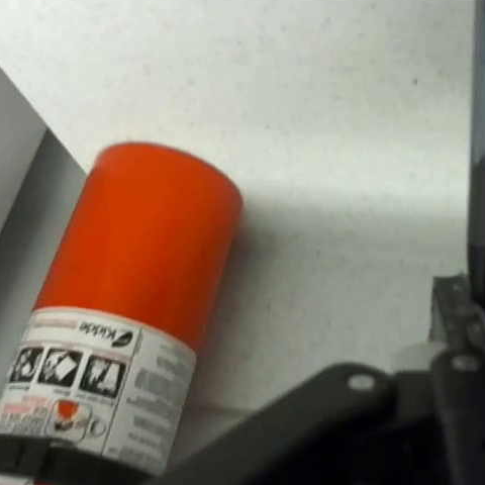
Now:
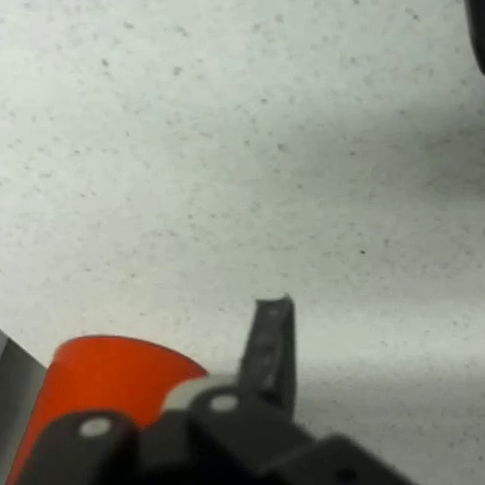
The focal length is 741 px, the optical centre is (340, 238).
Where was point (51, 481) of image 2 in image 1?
on the gripper
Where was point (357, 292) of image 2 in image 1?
[400, 122]
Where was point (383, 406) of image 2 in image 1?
[396, 241]
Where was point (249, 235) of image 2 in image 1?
[312, 52]
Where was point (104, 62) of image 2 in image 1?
out of view
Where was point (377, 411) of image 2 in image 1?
[389, 246]
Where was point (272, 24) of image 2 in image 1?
out of view
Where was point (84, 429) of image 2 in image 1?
on the gripper
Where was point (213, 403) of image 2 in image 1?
on the gripper
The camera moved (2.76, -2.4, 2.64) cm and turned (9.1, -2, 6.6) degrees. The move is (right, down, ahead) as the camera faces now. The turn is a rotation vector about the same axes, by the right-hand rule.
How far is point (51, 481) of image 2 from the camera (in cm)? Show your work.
Match in image 1: it moves with the camera, so can't triangulate
Depth ≈ 9.8 cm
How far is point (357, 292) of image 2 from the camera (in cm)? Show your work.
Match in image 1: (400, 122)
Lens distortion: small
With the camera's turn undone = (400, 122) rotated by (-9.1, 2, -6.6) degrees = (418, 233)
Shift in x = 418 - 357 = 61 px
Pixels from centre = 418 - 340 = 78 px
Depth = (focal length * move right - pixels from centre * move ahead) / shift = (741 * 2.76 - 78 * 2.64) / 61 = (2045.16 - 205.92) / 61 = 1839.24 / 61 = 30.2 cm
